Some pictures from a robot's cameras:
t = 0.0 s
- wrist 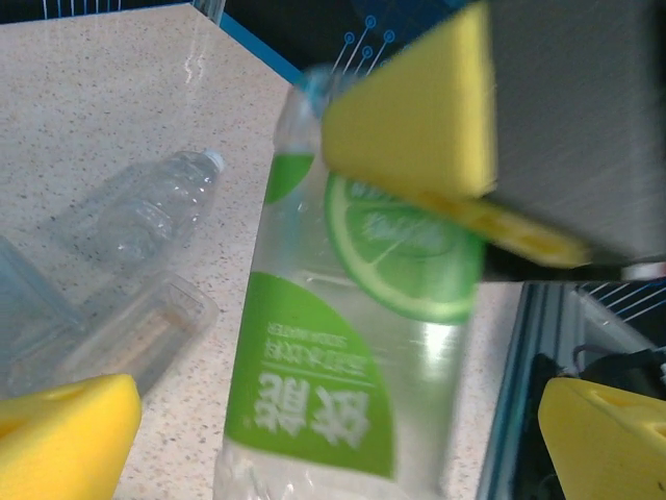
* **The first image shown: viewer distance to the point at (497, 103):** 7.6 cm.
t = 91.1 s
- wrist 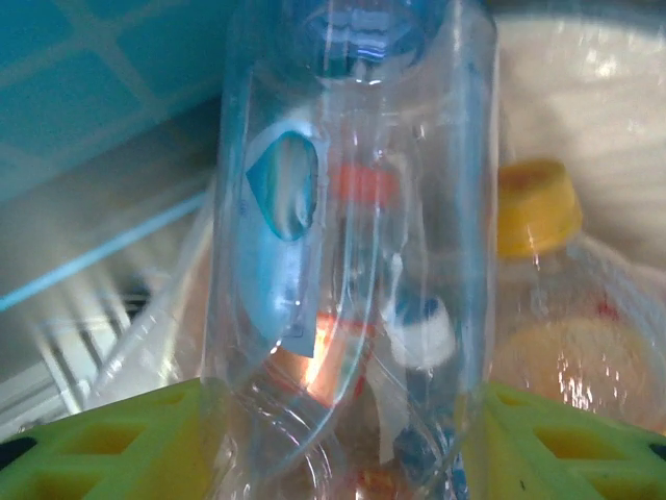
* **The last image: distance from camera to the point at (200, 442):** 7.8 cm.
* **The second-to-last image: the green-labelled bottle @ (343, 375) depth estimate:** 8.9 cm.
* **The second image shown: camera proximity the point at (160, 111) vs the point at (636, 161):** The point at (160, 111).
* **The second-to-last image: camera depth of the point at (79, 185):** 37.9 cm.
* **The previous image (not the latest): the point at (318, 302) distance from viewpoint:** 9.2 cm.
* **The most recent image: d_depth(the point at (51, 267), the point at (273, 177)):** 8.6 cm.
